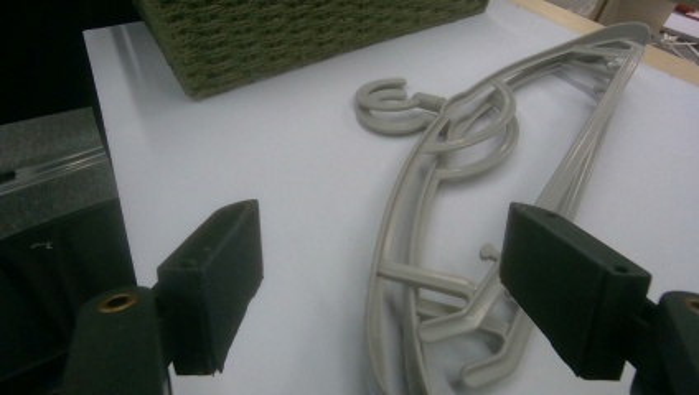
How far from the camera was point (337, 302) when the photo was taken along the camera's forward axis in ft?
0.660

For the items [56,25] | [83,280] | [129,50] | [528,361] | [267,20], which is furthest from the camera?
[56,25]

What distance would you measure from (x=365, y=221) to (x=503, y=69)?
0.645ft

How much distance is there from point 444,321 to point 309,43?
0.937 ft

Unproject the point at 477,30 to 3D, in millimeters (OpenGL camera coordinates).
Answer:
(149, 195, -411)

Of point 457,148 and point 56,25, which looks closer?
point 457,148

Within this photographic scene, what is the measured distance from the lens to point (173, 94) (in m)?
0.331

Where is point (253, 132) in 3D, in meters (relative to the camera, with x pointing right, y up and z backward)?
(-0.079, 0.055, -0.296)

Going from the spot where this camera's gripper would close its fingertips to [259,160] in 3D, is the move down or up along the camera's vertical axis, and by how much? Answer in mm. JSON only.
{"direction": "up", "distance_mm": 38}

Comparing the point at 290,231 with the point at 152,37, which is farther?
the point at 152,37

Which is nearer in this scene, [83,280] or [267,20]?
[83,280]

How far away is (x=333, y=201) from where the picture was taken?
248mm

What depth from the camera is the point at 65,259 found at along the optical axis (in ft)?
0.978

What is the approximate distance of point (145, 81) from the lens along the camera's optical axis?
345 millimetres

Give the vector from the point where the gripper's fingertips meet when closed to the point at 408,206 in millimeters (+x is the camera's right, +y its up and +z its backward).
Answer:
(32, 3, -131)

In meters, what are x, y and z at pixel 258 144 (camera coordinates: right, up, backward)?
(-0.072, 0.044, -0.287)

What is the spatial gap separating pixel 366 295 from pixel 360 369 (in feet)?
0.130

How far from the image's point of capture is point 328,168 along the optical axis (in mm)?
269

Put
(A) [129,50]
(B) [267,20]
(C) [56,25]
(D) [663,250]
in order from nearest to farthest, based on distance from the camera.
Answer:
1. (D) [663,250]
2. (B) [267,20]
3. (A) [129,50]
4. (C) [56,25]

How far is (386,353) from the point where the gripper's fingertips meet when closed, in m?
0.099

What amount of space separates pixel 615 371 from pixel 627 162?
26.2 centimetres

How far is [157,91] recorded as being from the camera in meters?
0.335

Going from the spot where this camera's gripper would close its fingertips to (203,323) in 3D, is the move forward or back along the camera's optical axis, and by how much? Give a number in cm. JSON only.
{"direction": "back", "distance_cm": 4.4}

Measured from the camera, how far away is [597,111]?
25.8 centimetres

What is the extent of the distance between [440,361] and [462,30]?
371 mm

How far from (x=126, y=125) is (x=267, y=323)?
0.224 metres

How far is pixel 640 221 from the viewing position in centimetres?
23.4
